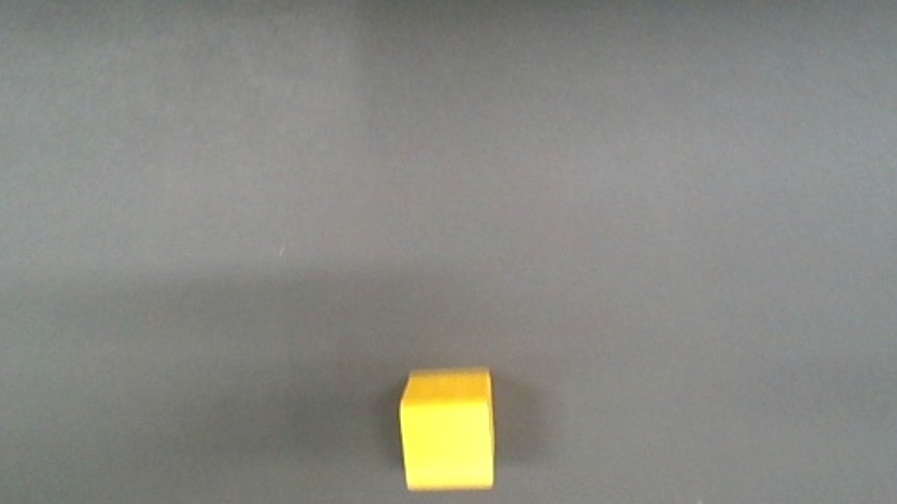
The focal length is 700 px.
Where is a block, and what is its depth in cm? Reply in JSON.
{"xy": [446, 429], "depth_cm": 38.6}
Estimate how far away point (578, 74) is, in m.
0.388
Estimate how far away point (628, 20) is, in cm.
37.9
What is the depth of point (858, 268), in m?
0.400
